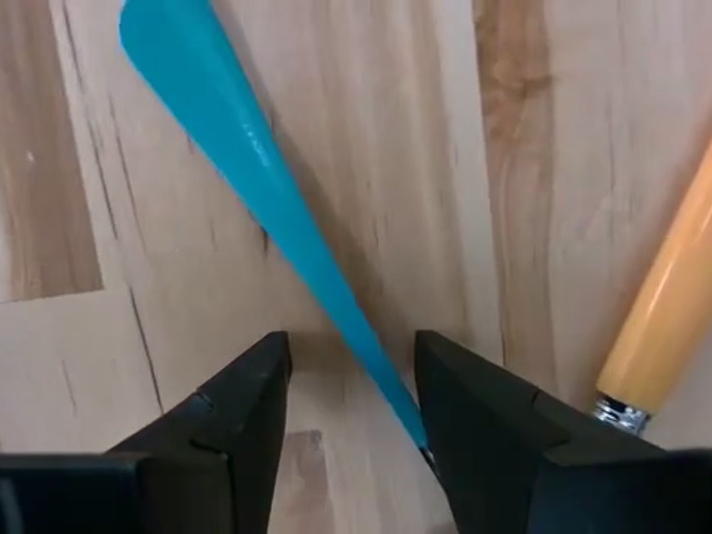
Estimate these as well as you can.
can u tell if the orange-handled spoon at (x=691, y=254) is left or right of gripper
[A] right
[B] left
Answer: [A] right
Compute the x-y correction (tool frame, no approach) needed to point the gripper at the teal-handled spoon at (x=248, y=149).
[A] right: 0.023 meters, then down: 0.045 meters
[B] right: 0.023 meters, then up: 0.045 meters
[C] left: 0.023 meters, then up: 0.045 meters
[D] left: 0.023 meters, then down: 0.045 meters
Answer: [C] left: 0.023 meters, then up: 0.045 meters
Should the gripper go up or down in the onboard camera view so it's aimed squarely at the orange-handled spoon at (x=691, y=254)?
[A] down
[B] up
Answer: [B] up
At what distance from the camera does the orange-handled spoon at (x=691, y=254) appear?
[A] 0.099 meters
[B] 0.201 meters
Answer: [A] 0.099 meters
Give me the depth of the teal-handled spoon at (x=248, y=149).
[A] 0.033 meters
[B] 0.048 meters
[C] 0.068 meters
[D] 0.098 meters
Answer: [D] 0.098 meters
